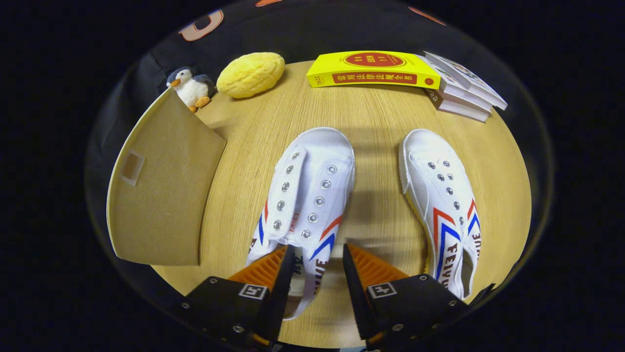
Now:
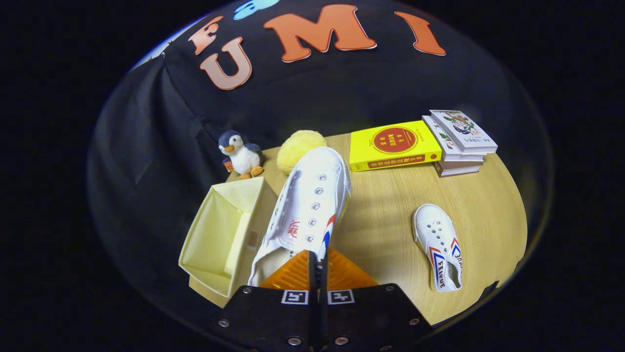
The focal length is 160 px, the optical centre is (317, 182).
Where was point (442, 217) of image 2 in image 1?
[451, 158]
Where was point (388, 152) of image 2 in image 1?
[363, 66]
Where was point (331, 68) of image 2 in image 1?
[307, 5]
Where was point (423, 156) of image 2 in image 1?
[414, 77]
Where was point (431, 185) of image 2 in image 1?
[426, 114]
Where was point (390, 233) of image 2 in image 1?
[361, 173]
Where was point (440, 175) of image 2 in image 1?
[438, 107]
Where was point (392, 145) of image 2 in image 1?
[370, 62]
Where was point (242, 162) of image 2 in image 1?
[187, 94]
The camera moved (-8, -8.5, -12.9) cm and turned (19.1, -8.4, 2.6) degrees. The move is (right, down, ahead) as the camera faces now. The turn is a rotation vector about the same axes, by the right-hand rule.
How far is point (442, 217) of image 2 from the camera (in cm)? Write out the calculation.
Match in image 1: (451, 158)
Lens distortion: too large to triangulate
Estimated depth ≈ 24.7 cm
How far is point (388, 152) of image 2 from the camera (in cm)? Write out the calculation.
Match in image 1: (363, 66)
Lens distortion: too large to triangulate
Estimated depth ≈ 40.9 cm
